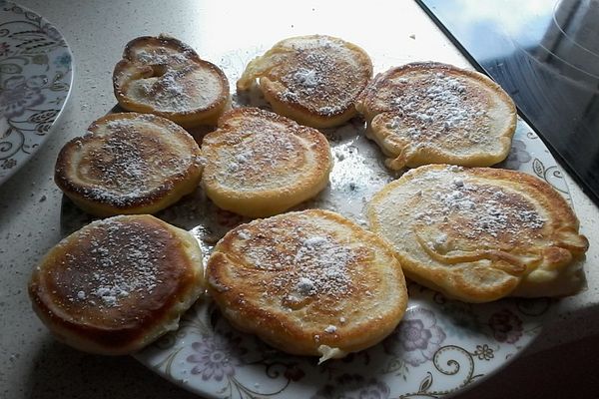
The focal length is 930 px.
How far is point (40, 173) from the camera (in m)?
0.502
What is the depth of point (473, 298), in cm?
42.4
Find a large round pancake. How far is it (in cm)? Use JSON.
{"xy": [481, 232], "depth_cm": 44.5}
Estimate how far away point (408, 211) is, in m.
0.462
